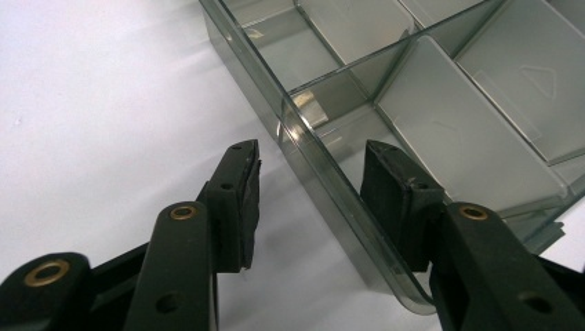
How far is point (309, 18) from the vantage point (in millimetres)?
143

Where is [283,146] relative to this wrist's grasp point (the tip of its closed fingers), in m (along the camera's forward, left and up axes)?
(0.002, 0.013, 0.009)

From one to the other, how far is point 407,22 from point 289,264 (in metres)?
0.09

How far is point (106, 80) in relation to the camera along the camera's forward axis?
0.12m

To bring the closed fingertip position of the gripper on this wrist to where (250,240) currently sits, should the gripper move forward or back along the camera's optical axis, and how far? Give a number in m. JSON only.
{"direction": "back", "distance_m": 0.027}

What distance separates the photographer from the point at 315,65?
136 millimetres

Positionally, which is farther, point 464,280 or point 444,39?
point 444,39

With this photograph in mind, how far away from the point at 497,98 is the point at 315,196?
9.5cm

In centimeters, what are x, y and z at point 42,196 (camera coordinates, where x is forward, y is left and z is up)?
(10.6, 9.0, -1.1)

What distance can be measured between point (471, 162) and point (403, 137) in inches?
1.21

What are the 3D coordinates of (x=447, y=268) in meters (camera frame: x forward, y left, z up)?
(0.065, -0.034, -0.022)

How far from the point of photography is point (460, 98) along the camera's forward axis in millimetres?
91

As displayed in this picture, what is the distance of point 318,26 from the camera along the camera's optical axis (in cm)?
14.0

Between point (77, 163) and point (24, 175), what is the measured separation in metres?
0.02

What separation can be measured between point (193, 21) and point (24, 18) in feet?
0.24

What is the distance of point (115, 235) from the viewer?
0.10 m

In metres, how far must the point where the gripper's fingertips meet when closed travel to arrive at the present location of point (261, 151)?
0.03

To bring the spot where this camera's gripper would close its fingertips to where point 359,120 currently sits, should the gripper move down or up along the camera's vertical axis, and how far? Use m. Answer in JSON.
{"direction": "up", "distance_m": 0.021}

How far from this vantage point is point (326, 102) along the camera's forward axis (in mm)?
104

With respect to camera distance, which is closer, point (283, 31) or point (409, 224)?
point (409, 224)

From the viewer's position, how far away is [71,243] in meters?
0.10

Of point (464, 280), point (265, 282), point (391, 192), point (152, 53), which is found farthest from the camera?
point (152, 53)

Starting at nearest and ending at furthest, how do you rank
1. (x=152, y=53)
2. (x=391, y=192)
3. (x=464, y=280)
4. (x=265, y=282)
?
1. (x=464, y=280)
2. (x=391, y=192)
3. (x=265, y=282)
4. (x=152, y=53)

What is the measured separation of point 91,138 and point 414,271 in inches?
4.81

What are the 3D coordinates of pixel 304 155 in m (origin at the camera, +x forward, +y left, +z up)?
(0.086, -0.003, 0.003)

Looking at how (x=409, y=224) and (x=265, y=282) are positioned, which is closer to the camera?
(x=409, y=224)

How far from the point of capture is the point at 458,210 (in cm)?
6.5
